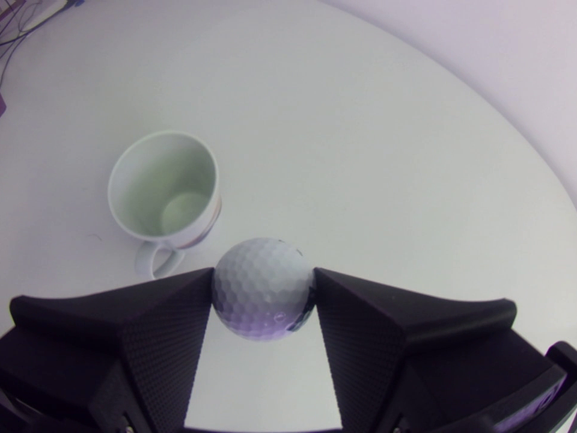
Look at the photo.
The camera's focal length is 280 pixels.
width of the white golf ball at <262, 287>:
4.9 cm.
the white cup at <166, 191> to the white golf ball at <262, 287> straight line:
16.6 cm.
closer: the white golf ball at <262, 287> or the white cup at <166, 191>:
The white golf ball.
